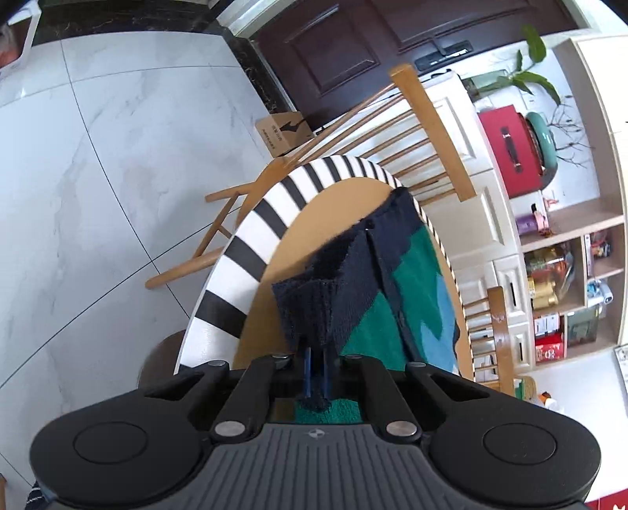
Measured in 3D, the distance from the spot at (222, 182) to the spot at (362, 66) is 45.3 in.
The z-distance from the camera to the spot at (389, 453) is 2.0 in.
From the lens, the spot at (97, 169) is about 29.3 in away.
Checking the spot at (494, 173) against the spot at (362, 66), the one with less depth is the spot at (494, 173).
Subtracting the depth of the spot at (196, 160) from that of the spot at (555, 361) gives 7.0 in.
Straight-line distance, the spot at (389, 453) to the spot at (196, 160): 51.3 in.
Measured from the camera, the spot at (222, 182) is 48.0 in away.
